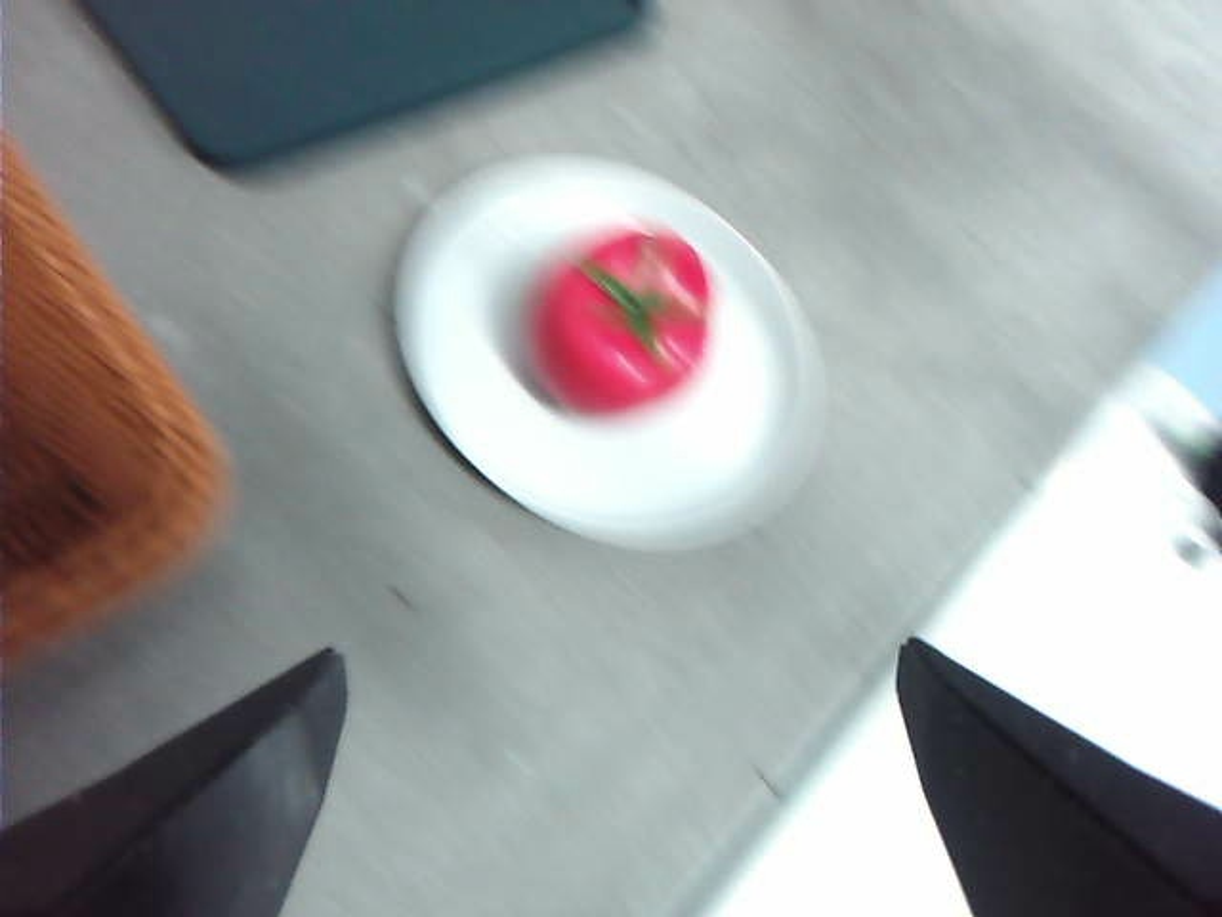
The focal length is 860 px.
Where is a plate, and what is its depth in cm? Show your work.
Pixel: (736, 446)
Edges: (434, 203), (785, 504)
Apparent span = sqrt((785 - 434)^2 + (504 - 203)^2) = 462 px
Actual span ≈ 21.0 cm
Distance = focal length * actual span / apparent span = 860 * 21.0 / 462 = 39.1 cm
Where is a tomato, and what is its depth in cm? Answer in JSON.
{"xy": [621, 318], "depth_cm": 35.3}
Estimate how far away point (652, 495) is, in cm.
37.0
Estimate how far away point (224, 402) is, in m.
0.32
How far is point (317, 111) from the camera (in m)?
0.38
